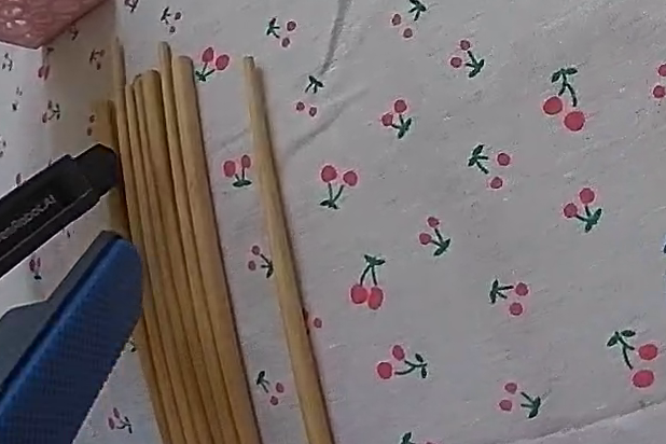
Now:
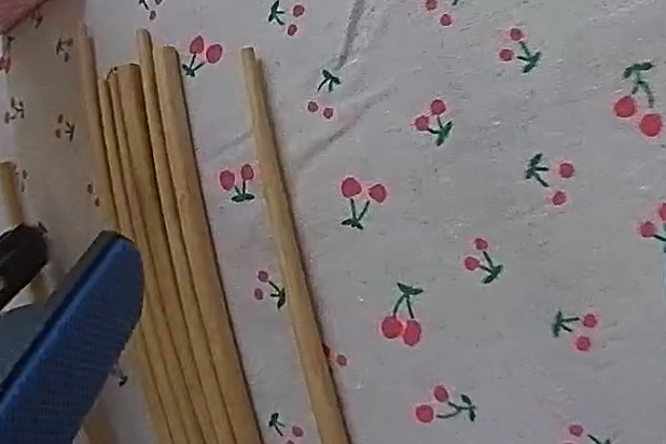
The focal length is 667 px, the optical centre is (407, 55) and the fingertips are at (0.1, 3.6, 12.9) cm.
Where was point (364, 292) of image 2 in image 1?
[338, 263]
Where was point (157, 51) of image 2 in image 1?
[175, 59]
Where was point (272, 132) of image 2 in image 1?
[267, 128]
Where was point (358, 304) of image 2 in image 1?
[332, 273]
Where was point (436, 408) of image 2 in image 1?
[395, 366]
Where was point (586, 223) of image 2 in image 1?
[520, 204]
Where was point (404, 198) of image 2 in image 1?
[372, 183]
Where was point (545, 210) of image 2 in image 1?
[486, 193]
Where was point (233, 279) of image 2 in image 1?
[231, 253]
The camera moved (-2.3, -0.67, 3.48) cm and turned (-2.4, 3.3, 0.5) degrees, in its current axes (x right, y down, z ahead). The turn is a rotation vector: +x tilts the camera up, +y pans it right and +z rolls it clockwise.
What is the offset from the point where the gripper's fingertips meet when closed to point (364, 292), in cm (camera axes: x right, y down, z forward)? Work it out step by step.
Same point in image 1: (338, 263)
Lens distortion: small
With the camera's turn undone = (338, 263) rotated by (2.4, -3.3, -0.5) degrees = (302, 235)
Parallax in x = 302 - 364 = -62 px
Pixels from centre = 302 - 407 = -105 px
Depth = (focal length × move right - pixels from centre × move ahead) / parallax = (667 × (-2.3) - (-105) × 3.48) / (-62) = (-1534.1 - (-365.4)) / (-62) = -1168.7 / (-62) = 18.9 cm
Right of the camera ≈ -1.3 cm
Down from the camera ≈ 7.1 cm
Offset = (right, down, depth) - fingertips = (-1.3, 7.1, 18.9) - (0.1, 3.6, 12.9) = (-1.4, 3.5, 6.0) cm
Is that point where the fingertips would close? no
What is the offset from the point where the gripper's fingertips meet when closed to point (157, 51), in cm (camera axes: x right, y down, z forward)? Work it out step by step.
Same point in image 1: (175, 59)
Lens distortion: small
With the camera's turn undone = (175, 59) rotated by (2.4, -3.3, -0.5) degrees = (131, 33)
Parallax in x = 131 - 157 = -26 px
Pixels from centre = 131 - 407 = -276 px
Depth = (focal length × move right - pixels from centre × move ahead) / parallax = (667 × (-2.3) - (-276) × 3.48) / (-26) = (-1534.1 - (-960.48)) / (-26) = -573.62 / (-26) = 22.1 cm
Right of the camera ≈ -8.7 cm
Down from the camera ≈ -0.1 cm
Offset = (right, down, depth) - fingertips = (-8.7, -0.1, 22.1) - (0.1, 3.6, 12.9) = (-8.8, -3.7, 9.2) cm
Is that point where the fingertips would close? no
